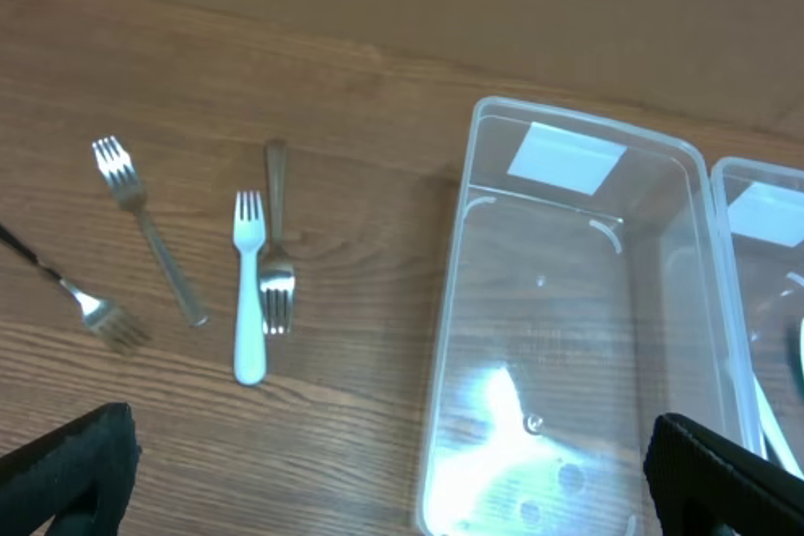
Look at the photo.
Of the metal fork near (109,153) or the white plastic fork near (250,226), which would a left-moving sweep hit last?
the metal fork

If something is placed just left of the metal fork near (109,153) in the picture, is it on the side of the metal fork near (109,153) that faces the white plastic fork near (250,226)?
no

